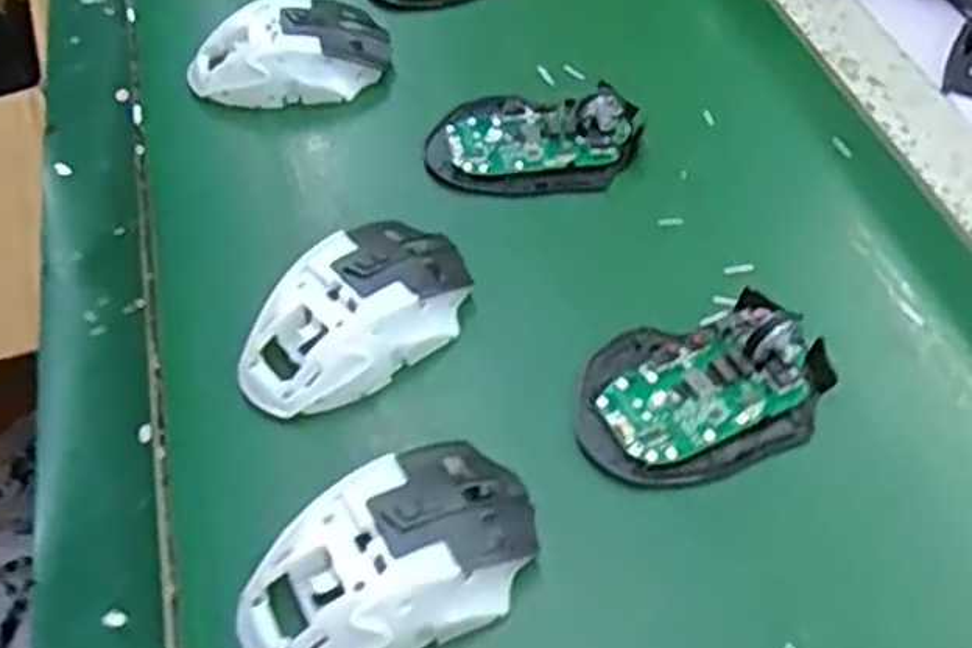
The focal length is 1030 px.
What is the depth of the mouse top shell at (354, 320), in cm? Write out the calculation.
Endpoints: (240, 388), (456, 245)
Actual size ≈ 11.9 cm
Apparent size = √((456 − 240)² + (388 − 245)²) = 259 px
Distance = focal length × actual size ÷ apparent size = 1030 × 11.9 ÷ 259 = 47.3 cm
